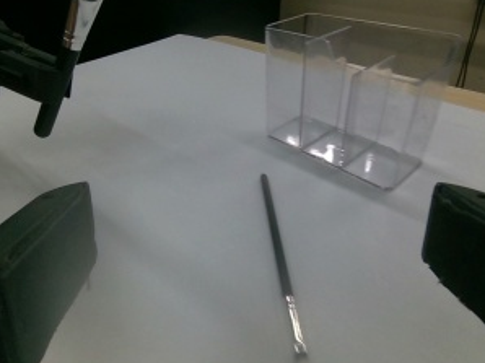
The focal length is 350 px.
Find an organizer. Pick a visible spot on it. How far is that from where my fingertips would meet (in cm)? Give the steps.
Where the fingertips would meet: at (255, 192), depth ≈ 11.2 cm
Organizer: at (358, 72), depth ≈ 23.2 cm
Forward = object depth - fingertip depth = 23.2 - 11.2 = 12.0 cm
Right of the fingertips ≈ 7.8 cm
Down from the fingertips ≈ -7.2 cm
Total distance = √(forward² + right² + down²) = √(12.0² + 7.8² + (-7.2)²) = 16.0 cm
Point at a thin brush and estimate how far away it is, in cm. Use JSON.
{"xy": [287, 287], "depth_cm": 19.7}
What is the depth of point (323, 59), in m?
0.251
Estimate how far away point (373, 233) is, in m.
0.228
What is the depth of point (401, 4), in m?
1.317
